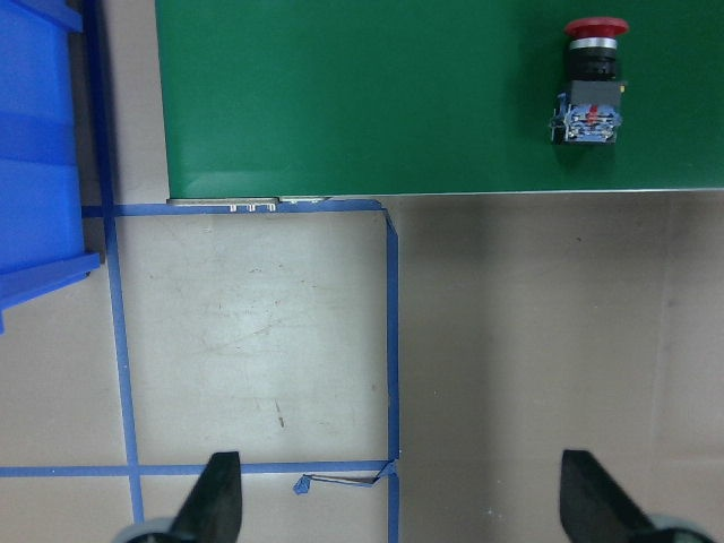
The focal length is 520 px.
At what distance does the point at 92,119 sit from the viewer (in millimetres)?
432

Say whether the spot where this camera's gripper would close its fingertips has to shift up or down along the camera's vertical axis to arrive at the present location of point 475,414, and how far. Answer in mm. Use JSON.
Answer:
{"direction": "down", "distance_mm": 72}

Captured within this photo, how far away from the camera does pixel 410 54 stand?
1.180 ft

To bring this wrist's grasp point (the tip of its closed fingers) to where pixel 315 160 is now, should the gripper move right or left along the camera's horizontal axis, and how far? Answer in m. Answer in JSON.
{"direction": "left", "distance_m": 0.048}

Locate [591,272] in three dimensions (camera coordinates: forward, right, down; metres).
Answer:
(0.458, 0.197, -0.001)

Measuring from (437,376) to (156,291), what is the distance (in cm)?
25.9

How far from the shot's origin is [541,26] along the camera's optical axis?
0.358 metres

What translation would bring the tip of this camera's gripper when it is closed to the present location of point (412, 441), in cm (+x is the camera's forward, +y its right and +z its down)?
(32.4, 3.1, 9.8)

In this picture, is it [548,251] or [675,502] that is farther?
[675,502]

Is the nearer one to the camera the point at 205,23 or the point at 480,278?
the point at 205,23

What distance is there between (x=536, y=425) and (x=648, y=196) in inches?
8.88

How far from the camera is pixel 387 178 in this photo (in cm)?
37.2

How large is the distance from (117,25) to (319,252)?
244 mm

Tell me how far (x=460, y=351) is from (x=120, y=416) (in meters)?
0.315

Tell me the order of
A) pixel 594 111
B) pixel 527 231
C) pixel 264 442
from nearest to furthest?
pixel 594 111 → pixel 527 231 → pixel 264 442

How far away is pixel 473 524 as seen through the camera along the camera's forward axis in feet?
1.637

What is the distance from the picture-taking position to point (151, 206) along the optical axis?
44.5 centimetres

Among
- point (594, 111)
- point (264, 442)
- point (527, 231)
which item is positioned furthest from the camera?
point (264, 442)

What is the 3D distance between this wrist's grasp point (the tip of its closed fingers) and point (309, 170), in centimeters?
25.4

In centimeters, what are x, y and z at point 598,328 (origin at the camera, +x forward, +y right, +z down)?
(46.7, 20.8, 4.9)

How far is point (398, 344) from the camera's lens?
46.8cm

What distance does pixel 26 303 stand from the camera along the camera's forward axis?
1.506 ft

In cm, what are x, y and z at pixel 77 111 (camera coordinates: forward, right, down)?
(43.0, -23.6, -13.4)

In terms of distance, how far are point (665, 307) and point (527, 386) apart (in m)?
0.140

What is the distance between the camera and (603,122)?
1.150 feet

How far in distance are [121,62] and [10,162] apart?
0.129 meters

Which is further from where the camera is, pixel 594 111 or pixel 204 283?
pixel 204 283
